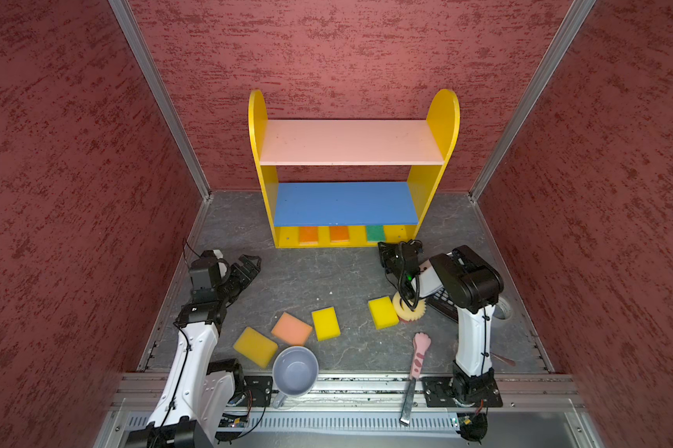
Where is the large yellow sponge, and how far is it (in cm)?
(252, 344), 82.3 cm
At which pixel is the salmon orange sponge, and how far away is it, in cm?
(290, 330), 84.2 cm
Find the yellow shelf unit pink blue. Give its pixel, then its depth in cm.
(303, 215), 91.9 cm
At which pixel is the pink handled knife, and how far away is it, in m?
(421, 341), 0.820 m
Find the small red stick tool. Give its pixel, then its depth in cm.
(511, 361), 81.1 cm
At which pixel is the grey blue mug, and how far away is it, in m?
(295, 371), 0.783 m
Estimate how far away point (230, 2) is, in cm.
73.7
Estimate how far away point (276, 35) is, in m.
0.795
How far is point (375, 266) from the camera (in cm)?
100.8
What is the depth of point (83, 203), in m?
0.645
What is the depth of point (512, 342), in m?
0.847
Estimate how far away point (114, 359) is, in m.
0.742
